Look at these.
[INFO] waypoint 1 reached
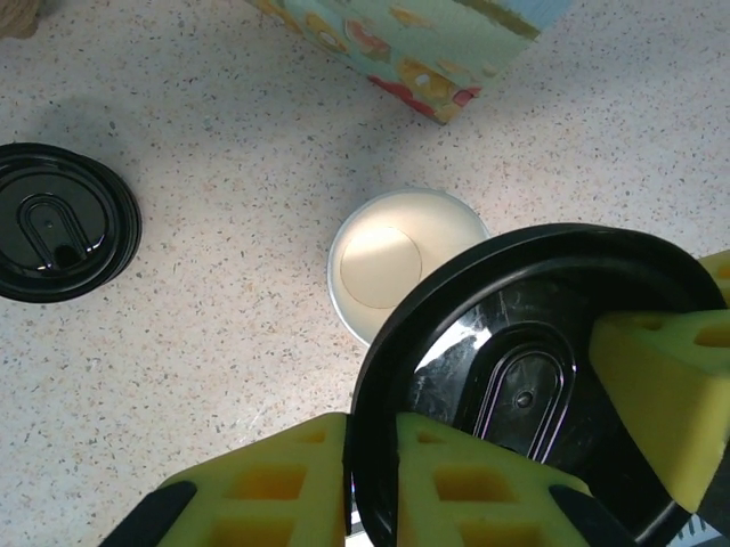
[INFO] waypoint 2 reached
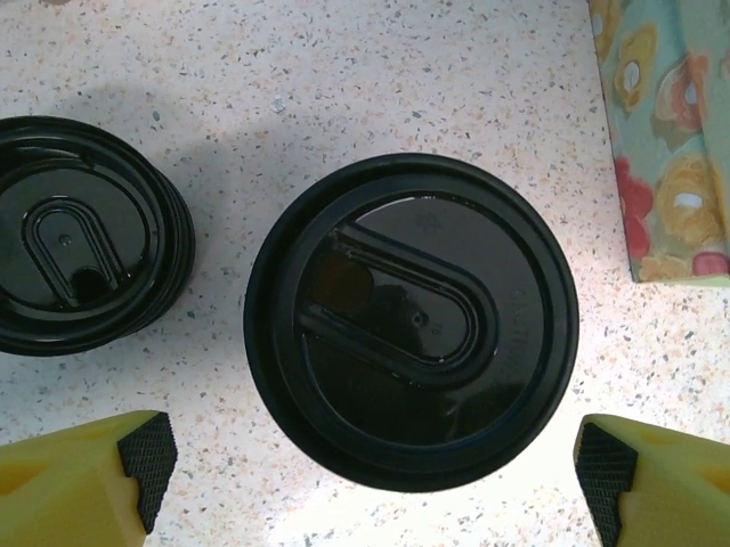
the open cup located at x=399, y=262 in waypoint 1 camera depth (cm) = 33
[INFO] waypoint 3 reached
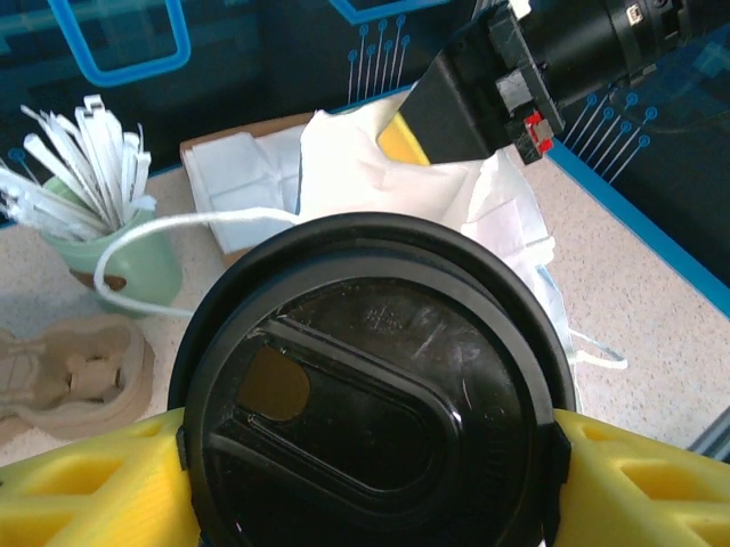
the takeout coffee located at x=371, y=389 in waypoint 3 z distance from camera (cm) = 8
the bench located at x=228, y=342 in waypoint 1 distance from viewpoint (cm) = 32
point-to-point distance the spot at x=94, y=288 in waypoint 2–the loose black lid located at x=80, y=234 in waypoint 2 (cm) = 2
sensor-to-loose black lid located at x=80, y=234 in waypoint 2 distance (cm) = 18
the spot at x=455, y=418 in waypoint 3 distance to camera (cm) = 8
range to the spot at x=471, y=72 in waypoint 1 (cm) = 25
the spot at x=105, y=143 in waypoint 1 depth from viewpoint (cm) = 31
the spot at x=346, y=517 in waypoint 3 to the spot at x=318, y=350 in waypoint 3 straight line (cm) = 3
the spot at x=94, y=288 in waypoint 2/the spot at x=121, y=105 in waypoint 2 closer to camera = spot at x=94, y=288 in waypoint 2
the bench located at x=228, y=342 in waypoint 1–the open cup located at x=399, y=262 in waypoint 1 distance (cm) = 14
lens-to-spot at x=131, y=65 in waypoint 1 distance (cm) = 31
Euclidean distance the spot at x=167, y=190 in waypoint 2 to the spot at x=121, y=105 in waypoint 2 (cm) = 8
